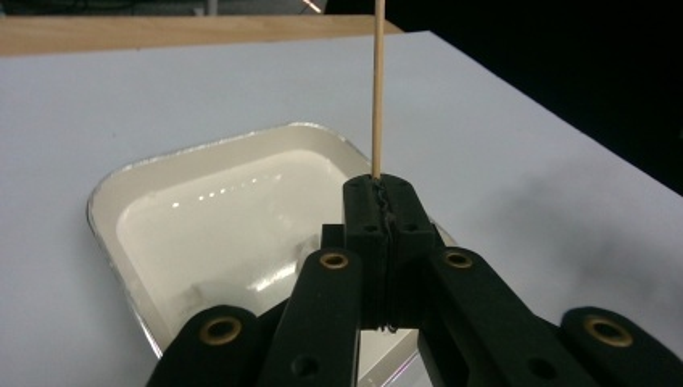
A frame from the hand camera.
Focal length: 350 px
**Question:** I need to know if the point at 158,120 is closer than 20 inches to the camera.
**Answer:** yep

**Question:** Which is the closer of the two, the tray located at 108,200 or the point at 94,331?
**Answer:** point at 94,331

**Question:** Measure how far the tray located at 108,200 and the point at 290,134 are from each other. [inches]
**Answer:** 4.3

